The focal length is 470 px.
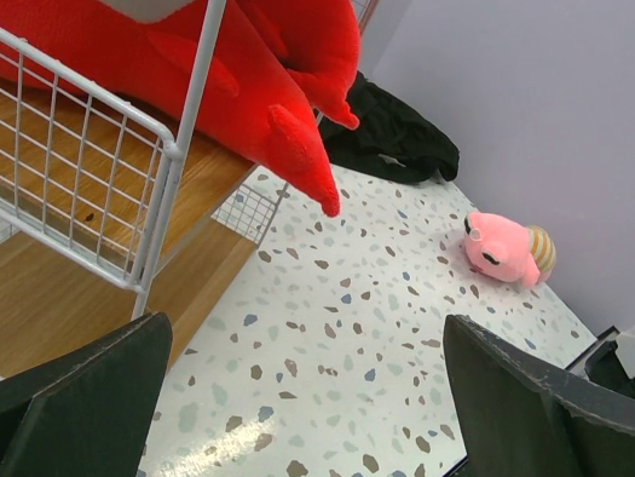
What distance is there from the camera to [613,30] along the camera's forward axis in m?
0.727

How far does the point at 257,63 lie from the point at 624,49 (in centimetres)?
73.4

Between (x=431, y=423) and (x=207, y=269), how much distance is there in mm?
296

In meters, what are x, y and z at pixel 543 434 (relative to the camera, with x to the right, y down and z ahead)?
(0.039, 0.034, 0.079)

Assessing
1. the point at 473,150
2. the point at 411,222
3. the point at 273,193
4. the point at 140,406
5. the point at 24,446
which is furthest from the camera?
the point at 473,150

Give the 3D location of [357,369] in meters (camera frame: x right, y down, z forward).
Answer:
(0.044, 0.145, 0.517)

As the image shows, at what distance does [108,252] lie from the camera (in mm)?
192

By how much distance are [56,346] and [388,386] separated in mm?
330

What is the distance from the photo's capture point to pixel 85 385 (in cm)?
9.6

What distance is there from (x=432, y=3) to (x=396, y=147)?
35.0 cm

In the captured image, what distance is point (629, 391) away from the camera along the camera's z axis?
477 mm

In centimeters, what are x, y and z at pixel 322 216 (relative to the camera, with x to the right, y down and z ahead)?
(0.7, -3.2, 67.5)

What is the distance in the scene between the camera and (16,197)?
0.613 ft

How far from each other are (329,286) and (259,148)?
1.265 feet

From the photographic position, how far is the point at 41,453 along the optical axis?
0.082m

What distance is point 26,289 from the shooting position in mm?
412

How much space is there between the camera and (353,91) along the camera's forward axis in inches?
35.30

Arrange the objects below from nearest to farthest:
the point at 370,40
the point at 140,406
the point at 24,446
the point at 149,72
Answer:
the point at 24,446
the point at 140,406
the point at 149,72
the point at 370,40

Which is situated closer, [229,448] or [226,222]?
[229,448]

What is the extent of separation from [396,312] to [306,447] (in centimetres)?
22.7

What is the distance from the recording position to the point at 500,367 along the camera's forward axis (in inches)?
3.89

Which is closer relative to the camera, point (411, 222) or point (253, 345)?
point (253, 345)

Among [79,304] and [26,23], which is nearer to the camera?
[26,23]
